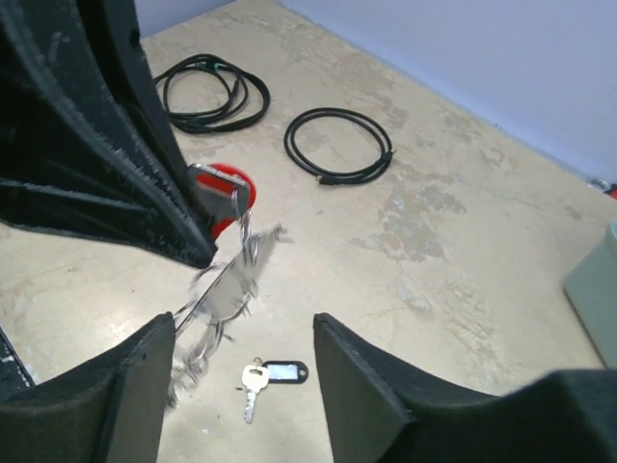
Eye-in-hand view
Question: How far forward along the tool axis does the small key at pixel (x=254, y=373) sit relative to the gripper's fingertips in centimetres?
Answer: 10.6

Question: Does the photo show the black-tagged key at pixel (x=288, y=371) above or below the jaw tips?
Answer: below

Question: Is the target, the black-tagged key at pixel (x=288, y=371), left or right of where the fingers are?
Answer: right

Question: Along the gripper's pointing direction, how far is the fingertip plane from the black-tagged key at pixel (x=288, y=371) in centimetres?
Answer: 10.7

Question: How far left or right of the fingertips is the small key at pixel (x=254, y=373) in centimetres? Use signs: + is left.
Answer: -0.7

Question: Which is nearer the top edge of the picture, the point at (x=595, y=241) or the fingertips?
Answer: the point at (x=595, y=241)

